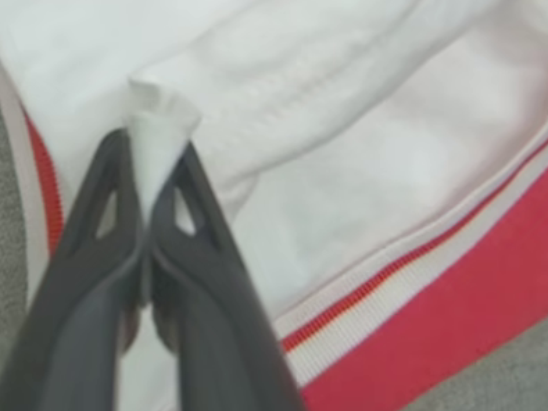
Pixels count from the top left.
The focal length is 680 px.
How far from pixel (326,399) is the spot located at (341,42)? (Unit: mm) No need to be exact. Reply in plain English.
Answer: My estimate is 87 mm.
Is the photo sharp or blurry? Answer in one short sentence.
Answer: The photo is somewhat blurry, with soft detail throughout.
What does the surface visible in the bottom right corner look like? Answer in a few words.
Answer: A plain grey surface
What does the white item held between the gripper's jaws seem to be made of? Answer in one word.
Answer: Fabric
